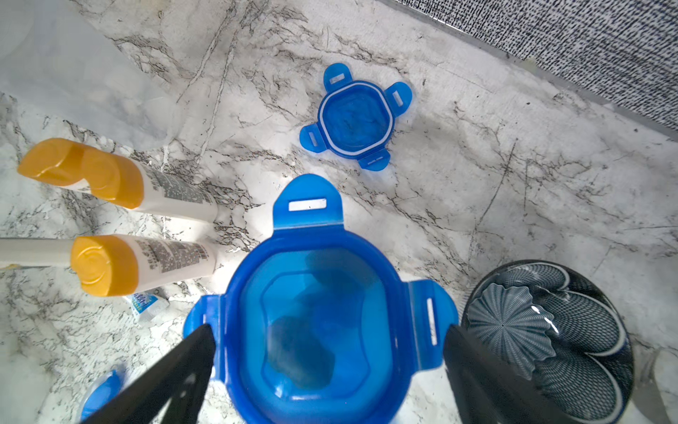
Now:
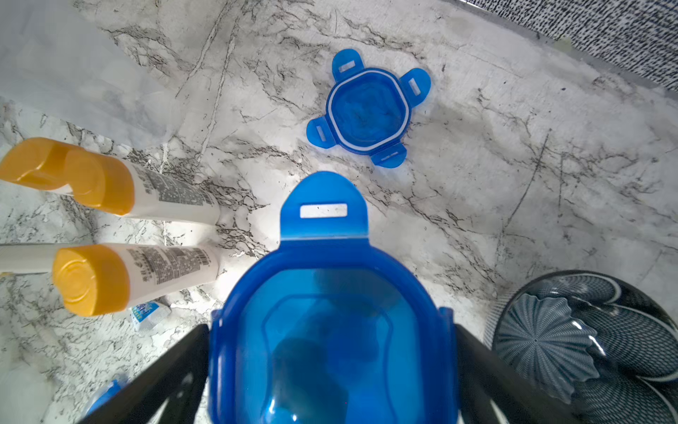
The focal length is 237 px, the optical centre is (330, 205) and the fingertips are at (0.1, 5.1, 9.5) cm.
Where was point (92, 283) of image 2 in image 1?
[108, 267]
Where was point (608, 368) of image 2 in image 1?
[563, 347]
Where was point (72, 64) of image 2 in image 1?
[77, 68]
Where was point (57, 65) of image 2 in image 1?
[62, 69]
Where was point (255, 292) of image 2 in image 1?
[254, 271]
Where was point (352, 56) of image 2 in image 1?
[342, 69]
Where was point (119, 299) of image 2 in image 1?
[130, 283]
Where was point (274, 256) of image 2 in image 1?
[269, 242]
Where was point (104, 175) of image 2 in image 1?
[119, 172]
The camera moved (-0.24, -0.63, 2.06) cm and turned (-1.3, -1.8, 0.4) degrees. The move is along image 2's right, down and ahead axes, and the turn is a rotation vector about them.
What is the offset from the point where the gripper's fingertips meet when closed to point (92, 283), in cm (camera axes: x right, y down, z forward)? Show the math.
Same point in image 1: (108, 267)
Lens distortion: small
Corrected for the turn = (108, 267) rotated by (1.3, 1.8, -0.4) degrees = (123, 261)
Shift in x = 123 - 92 = 31 px
Pixels from centre = 123 - 330 = -207 px
Depth = (focal length * move right - pixels from centre * move ahead) / shift = (237 * (-0.24) - (-207) * 2.06) / 31 = (-56.88 - (-426.42)) / 31 = 369.54 / 31 = 11.9 cm
Right of the camera ≈ -11.9 cm
Down from the camera ≈ 3.7 cm
Offset = (right, down, depth) - fingertips = (-11.9, 3.7, 11.9) - (0.1, 5.1, 9.5) = (-12.0, -1.4, 2.4) cm
Is that point where the fingertips would close? no
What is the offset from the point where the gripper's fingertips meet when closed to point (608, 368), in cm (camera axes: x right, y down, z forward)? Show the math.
Same point in image 1: (563, 347)
Lens distortion: small
Corrected for the turn = (563, 347) rotated by (1.3, 1.8, -0.4) degrees = (576, 343)
Shift in x = 576 - 608 = -32 px
Pixels from centre = 576 - 330 = 246 px
Depth = (focal length * move right - pixels from centre * move ahead) / shift = (237 * (-0.24) - 246 * 2.06) / (-32) = (-56.88 - 506.76) / (-32) = -563.64 / (-32) = 17.6 cm
Right of the camera ≈ 20.7 cm
Down from the camera ≈ 11.3 cm
Offset = (right, down, depth) - fingertips = (20.7, 11.3, 17.6) - (0.1, 5.1, 9.5) = (20.6, 6.2, 8.1) cm
Is that point where the fingertips would close? no
